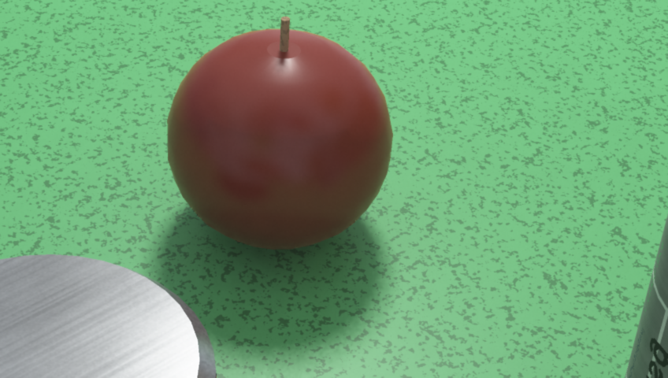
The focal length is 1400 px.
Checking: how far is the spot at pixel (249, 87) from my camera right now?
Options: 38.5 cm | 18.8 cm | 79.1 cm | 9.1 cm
38.5 cm
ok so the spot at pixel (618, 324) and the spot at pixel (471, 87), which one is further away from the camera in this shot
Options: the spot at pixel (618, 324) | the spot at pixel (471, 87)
the spot at pixel (471, 87)
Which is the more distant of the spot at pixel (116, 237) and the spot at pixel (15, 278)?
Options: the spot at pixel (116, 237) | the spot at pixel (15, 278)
the spot at pixel (116, 237)
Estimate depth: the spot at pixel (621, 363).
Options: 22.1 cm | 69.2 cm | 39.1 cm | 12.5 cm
39.1 cm
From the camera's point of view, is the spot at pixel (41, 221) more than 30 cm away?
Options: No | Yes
Yes
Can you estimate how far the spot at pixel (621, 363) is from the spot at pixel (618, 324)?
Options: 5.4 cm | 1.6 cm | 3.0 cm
1.6 cm
